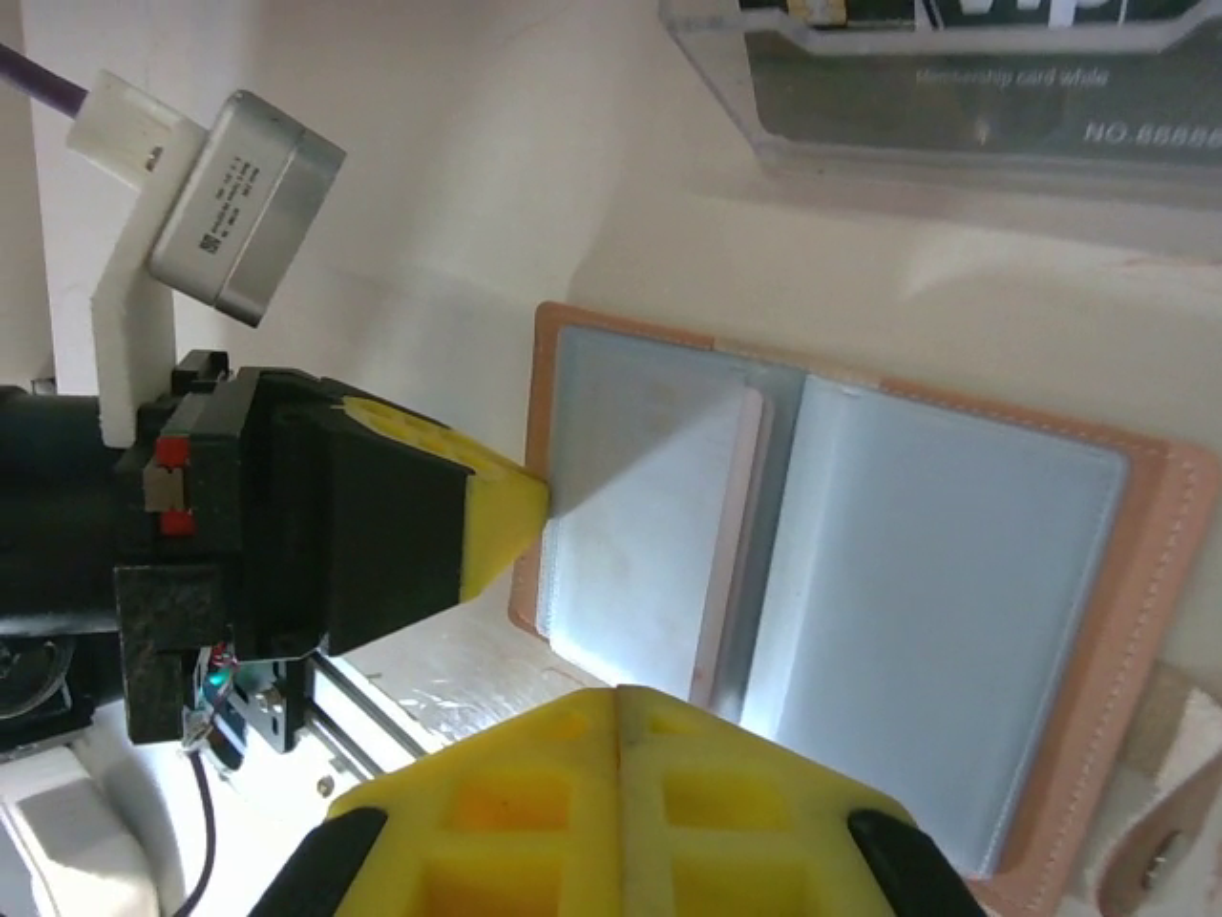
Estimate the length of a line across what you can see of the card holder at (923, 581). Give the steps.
True size ≈ 14.5 cm
Opposite edges: (541, 551), (1138, 689)
Apparent size = √((1138 − 541)² + (689 − 551)²) = 613 px
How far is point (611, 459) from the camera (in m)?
0.199
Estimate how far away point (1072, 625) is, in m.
0.137
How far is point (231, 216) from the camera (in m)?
0.156
